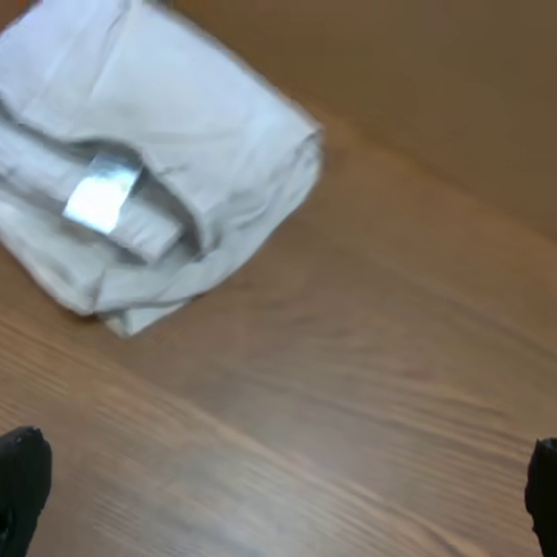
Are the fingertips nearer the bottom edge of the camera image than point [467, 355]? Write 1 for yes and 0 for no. 1
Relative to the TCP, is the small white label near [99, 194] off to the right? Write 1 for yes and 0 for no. 0
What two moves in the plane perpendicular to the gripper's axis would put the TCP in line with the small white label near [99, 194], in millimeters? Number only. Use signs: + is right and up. [-148, -38]
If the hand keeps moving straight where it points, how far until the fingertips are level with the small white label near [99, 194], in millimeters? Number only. 304
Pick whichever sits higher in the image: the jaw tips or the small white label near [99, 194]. the small white label near [99, 194]
